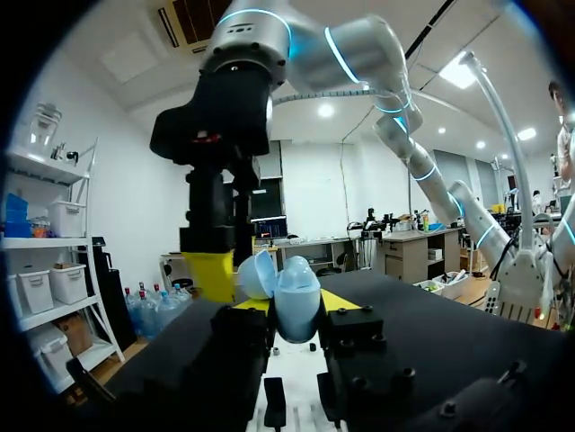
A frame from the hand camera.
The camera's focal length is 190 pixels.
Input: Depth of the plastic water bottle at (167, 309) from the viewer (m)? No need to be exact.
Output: 1.18 m
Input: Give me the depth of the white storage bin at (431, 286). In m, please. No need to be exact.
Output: 1.36 m
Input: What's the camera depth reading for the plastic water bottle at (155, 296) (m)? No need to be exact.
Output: 1.31 m
